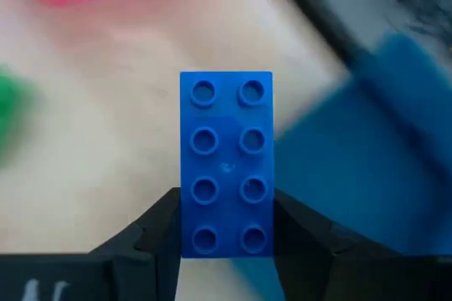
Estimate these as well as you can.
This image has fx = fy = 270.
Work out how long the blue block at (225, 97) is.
2.4 in
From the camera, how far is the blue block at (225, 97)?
3.6 in
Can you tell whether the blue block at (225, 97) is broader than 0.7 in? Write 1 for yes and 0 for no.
1
